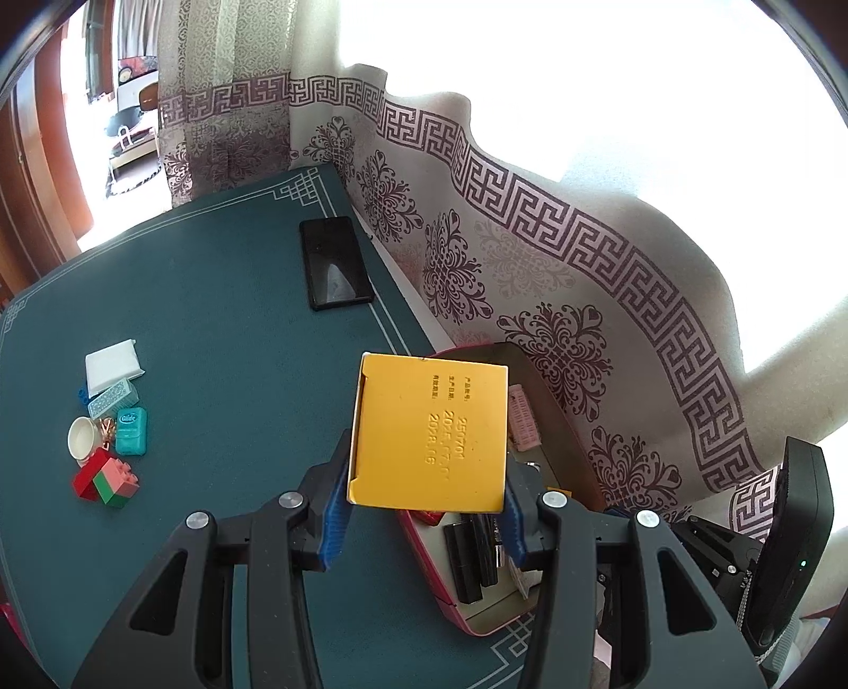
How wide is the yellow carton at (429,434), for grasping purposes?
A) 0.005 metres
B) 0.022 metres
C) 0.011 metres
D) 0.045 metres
D)
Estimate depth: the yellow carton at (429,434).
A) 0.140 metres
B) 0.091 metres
B)
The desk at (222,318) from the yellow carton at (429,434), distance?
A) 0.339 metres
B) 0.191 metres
A)
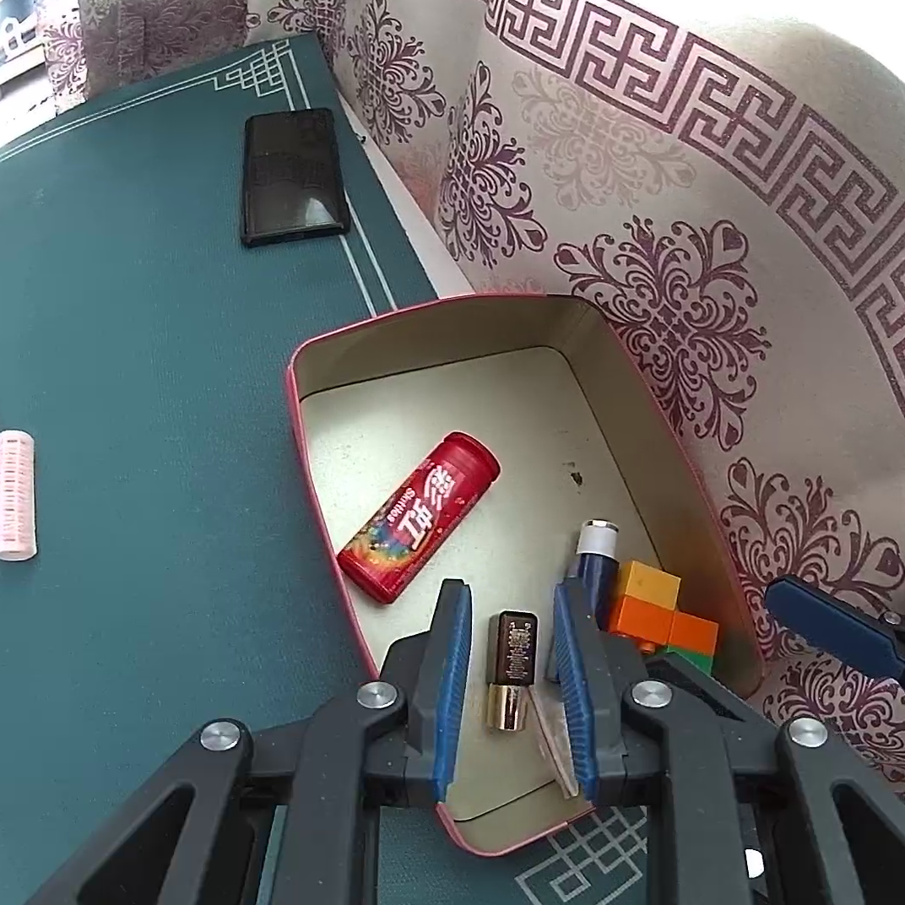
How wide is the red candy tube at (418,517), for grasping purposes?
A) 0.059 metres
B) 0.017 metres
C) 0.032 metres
C)
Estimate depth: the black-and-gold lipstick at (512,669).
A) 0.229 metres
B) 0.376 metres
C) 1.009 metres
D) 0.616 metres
A)
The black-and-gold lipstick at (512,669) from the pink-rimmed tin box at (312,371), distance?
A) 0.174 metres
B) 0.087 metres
A)
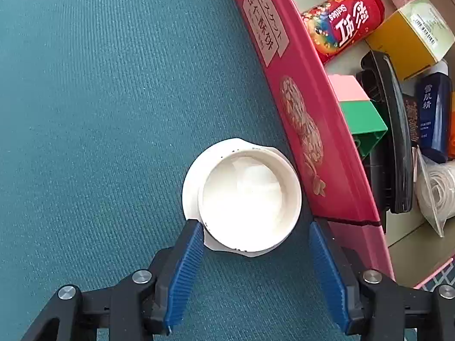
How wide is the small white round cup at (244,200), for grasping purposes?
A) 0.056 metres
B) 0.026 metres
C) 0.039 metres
A)
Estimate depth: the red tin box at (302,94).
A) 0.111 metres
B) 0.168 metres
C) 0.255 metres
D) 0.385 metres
A)
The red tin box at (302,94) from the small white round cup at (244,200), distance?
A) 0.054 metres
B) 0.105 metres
A)
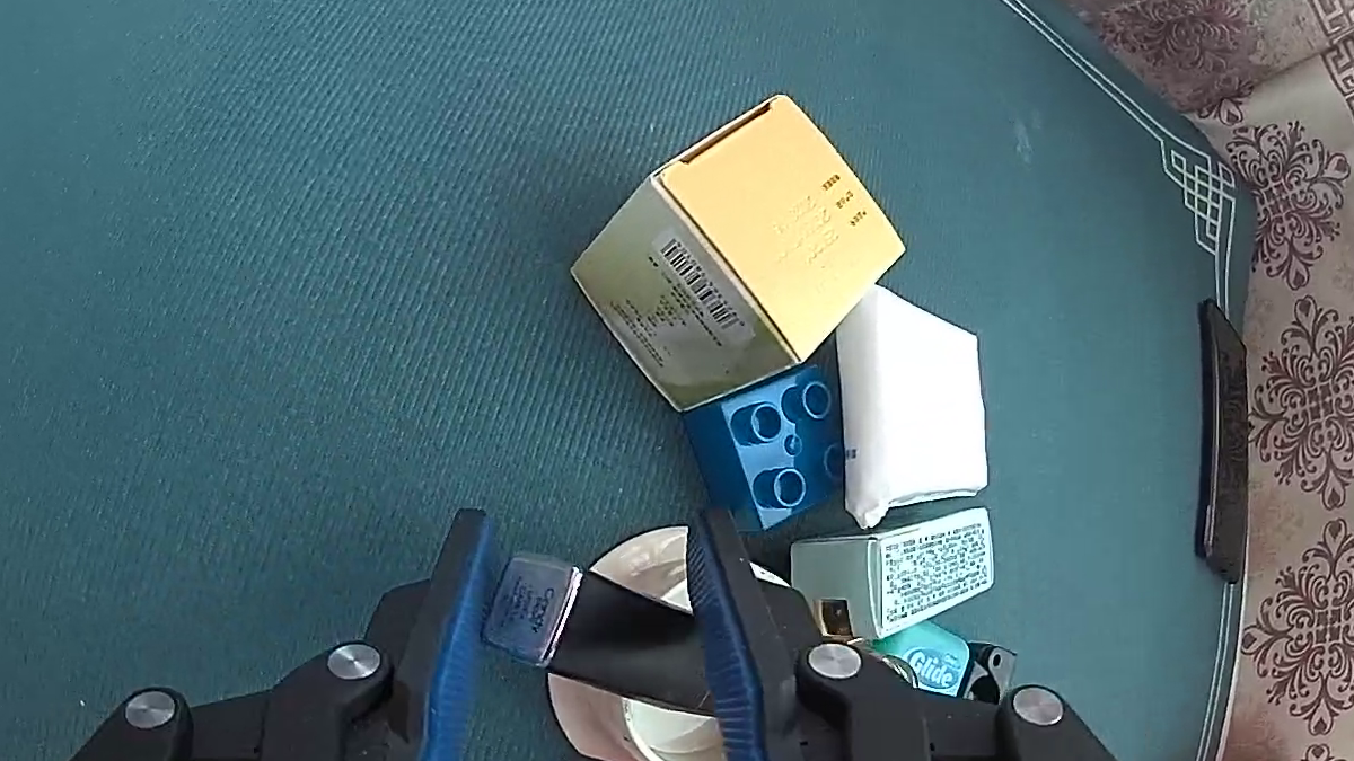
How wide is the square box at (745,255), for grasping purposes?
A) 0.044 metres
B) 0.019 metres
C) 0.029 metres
A)
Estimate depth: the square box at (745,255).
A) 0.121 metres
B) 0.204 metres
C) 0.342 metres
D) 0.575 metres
A)
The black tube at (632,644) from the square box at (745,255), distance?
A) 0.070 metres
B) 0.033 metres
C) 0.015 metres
A)
